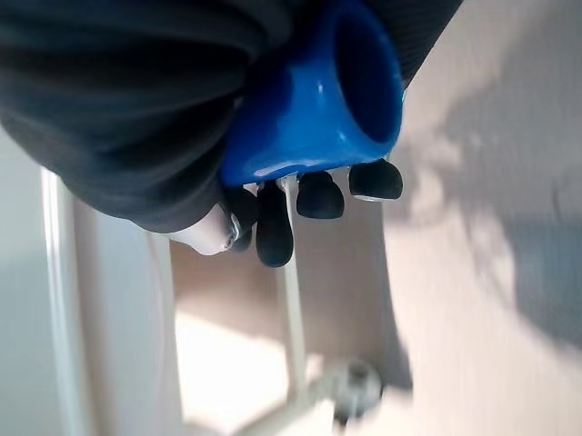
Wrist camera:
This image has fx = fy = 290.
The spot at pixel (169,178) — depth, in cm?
Close to 6.8 cm.

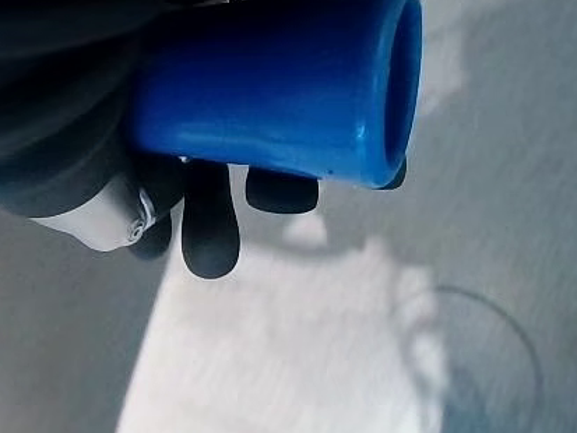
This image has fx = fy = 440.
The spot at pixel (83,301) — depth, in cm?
Close to 46.9 cm.

